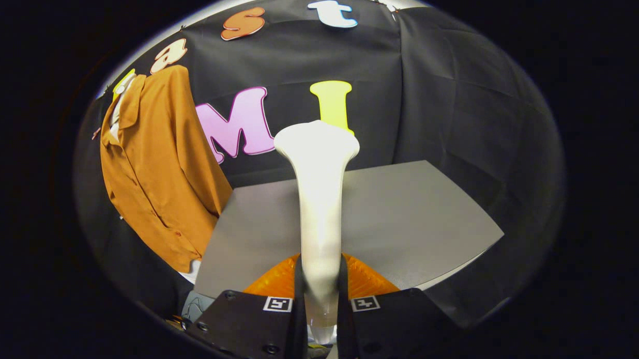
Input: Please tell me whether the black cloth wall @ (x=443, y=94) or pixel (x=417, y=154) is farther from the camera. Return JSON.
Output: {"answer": "pixel (x=417, y=154)"}
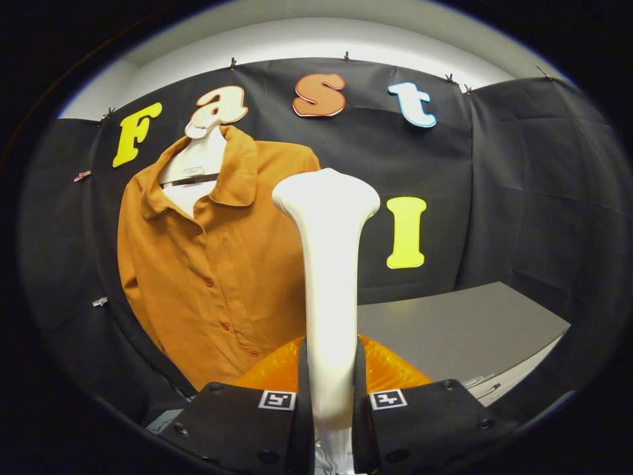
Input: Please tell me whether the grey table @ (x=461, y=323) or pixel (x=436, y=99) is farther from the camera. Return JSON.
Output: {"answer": "pixel (x=436, y=99)"}
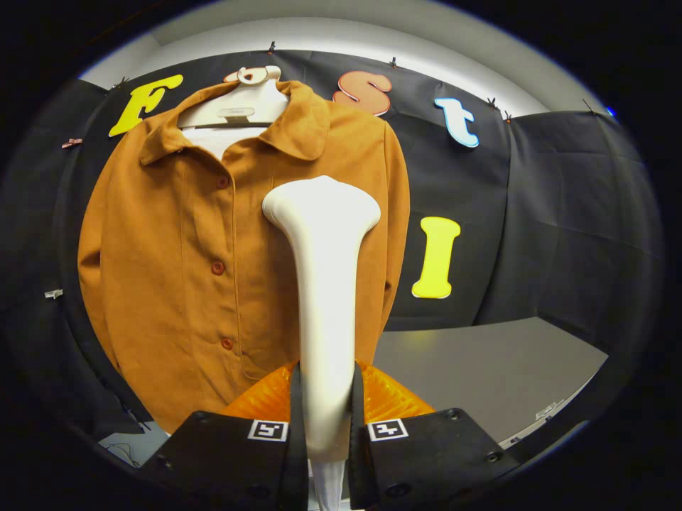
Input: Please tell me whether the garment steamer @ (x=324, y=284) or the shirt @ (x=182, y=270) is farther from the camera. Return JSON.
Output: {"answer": "shirt"}
